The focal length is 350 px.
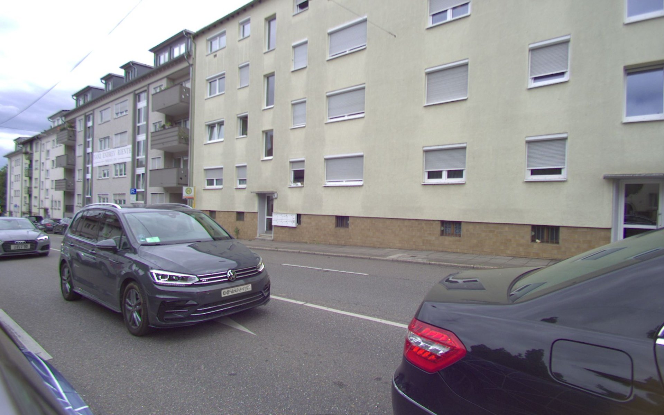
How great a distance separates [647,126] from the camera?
919 centimetres

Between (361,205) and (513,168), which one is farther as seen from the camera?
(361,205)

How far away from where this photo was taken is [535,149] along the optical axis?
1094 cm

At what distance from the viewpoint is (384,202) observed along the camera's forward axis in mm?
14161

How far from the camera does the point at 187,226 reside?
639 cm

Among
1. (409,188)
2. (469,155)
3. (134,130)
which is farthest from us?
(134,130)

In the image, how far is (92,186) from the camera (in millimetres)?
36108

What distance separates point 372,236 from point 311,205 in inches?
143

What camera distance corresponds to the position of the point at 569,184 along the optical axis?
403 inches

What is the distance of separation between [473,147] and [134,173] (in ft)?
92.5

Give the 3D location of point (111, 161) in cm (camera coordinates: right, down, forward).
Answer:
(-2052, -418, 3291)

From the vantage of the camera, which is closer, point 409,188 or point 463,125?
point 463,125

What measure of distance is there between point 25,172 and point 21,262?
61188 millimetres

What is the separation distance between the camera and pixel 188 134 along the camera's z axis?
23890 millimetres

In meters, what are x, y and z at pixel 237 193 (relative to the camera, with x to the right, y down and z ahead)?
(-5.26, -0.72, 20.38)

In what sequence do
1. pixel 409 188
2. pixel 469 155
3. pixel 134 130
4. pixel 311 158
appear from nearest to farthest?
1. pixel 469 155
2. pixel 409 188
3. pixel 311 158
4. pixel 134 130

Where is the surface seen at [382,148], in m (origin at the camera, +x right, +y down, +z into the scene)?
(2.30, -2.33, 14.25)

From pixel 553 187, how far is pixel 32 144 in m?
69.8

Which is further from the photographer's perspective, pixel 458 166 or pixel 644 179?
pixel 458 166

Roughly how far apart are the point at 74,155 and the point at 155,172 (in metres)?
26.3

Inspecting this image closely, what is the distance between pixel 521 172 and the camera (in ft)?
36.2

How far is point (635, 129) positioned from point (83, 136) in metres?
46.2

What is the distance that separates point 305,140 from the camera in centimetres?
1702
